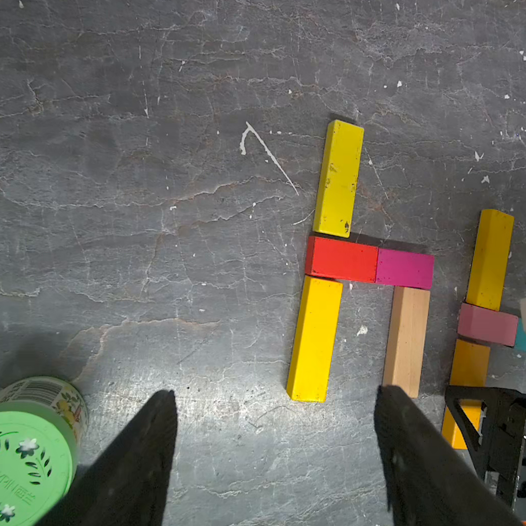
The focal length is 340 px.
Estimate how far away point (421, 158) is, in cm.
32.5
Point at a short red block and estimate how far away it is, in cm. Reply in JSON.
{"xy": [337, 259], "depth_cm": 27.7}
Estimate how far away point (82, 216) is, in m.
0.234
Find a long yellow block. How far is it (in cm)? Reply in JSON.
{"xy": [306, 387], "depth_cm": 26.7}
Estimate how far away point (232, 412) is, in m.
0.263
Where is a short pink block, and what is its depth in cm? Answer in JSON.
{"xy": [405, 269], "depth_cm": 29.8}
